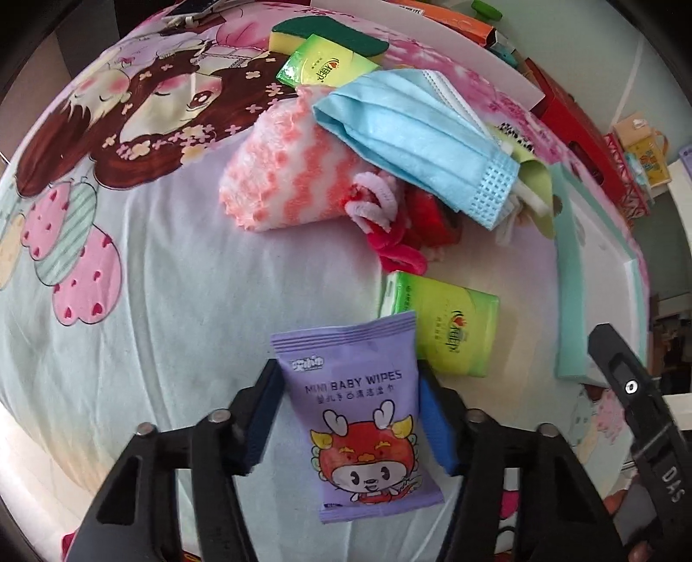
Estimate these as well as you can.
Query: Depth reading at the surface at (331, 342)? In centimetres, please.
Result: 10.4
Query: Depth reading at the surface at (242, 406)? In centimetres, please.
Result: 8.1
Query: Depth reading at the surface at (322, 442)? In centimetres, please.
Result: 10.1
